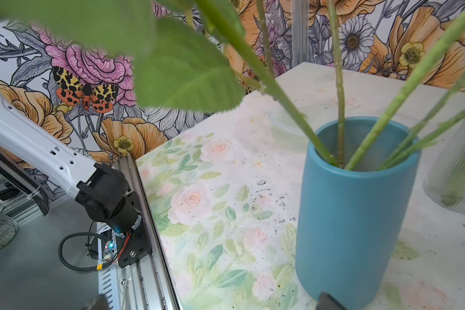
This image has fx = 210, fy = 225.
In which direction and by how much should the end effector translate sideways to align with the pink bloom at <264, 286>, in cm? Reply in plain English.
Centering the tool tip on the pink bloom at <264, 286> calls for a sideways translation of 8.2 centimeters to the right.
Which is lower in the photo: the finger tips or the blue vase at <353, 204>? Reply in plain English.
In the photo, the finger tips appear lower than the blue vase at <353, 204>.
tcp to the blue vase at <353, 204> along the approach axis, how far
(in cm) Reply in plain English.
In the gripper's forward direction, the gap from the tips to the blue vase at <353, 204> measures 6.8 centimeters.
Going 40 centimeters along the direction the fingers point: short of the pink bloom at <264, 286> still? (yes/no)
No
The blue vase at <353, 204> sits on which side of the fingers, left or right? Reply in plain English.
With the gripper as reference, the blue vase at <353, 204> sits to the right.
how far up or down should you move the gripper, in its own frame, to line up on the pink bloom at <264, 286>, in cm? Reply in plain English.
For the arm to point straight at the pink bloom at <264, 286>, its up/down shift in the gripper frame is 18.3 centimeters down.
